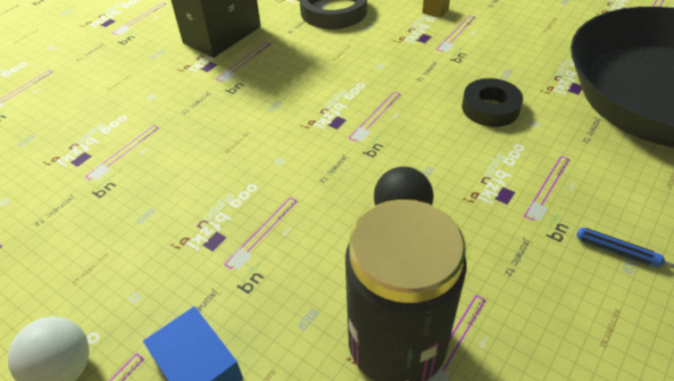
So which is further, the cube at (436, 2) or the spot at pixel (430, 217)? cube at (436, 2)
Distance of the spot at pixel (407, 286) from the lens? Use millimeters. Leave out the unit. 335
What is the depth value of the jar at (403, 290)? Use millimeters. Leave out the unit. 335
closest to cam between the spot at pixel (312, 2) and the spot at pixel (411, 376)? spot at pixel (411, 376)
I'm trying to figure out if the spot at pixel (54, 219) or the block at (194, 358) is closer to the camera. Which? block at (194, 358)
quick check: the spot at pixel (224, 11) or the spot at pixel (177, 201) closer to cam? spot at pixel (177, 201)
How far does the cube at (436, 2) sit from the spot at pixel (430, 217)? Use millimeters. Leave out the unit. 498
